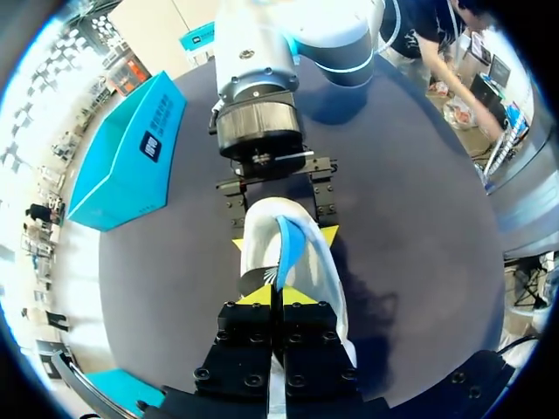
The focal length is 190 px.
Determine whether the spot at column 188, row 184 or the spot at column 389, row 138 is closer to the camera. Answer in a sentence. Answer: Of the spot at column 188, row 184 and the spot at column 389, row 138, nearest the camera position is the spot at column 389, row 138.
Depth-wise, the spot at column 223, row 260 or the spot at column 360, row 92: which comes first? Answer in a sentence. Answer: Of the spot at column 223, row 260 and the spot at column 360, row 92, the lower depth value goes to the spot at column 223, row 260.
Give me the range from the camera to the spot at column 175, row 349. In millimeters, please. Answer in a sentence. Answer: The depth of the spot at column 175, row 349 is 224 millimetres.
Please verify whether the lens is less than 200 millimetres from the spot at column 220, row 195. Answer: No
